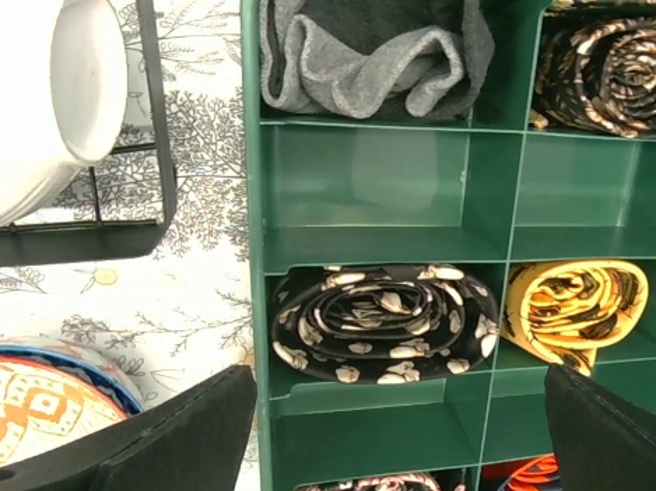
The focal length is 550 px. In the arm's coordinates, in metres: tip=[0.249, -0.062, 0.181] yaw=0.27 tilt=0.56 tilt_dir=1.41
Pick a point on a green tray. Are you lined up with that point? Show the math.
Green tray: at (481, 193)
Going straight down, the gripper lands at: (340, 265)
Offset right in the image: about 0.081 m
Offset up in the image: about 0.022 m
Image right, in the arm's axes = (cos(yaw), sin(yaw)) = (cos(0.27), sin(0.27)) = (0.964, 0.267)
Image up, in the arm's axes = (-sin(yaw), cos(yaw)) = (-0.267, 0.964)
Move = offset right * image right + offset up * image up = 0.081 * (0.964, 0.267) + 0.022 * (-0.267, 0.964) = (0.072, 0.043) m
New position = tip + move = (0.249, -0.062) + (0.072, 0.043) = (0.321, -0.019) m
Distance to move = sqrt(0.072^2 + 0.043^2) = 0.084 m
Lined up (within 0.02 m)? 0.084 >= 0.02, so no
